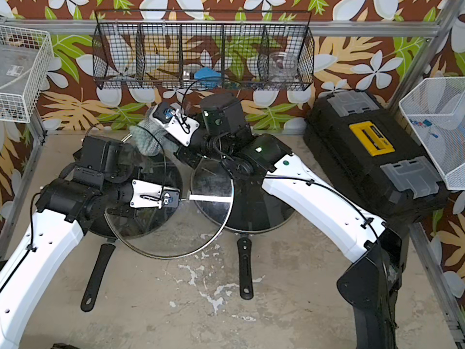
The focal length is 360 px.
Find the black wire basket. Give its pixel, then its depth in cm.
(169, 48), 101.2 cm
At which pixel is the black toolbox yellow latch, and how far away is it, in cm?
(367, 149), 95.0 cm
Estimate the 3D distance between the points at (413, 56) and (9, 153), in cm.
123.5
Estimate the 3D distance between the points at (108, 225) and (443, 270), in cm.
90.2
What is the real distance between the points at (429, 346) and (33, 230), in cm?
88.9
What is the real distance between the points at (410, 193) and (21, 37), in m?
1.059
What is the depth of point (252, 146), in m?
0.587
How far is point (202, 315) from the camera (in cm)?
85.3
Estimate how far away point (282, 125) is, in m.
1.263
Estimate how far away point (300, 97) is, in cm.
117.0
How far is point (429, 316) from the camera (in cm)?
85.1
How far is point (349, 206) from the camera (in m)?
0.521
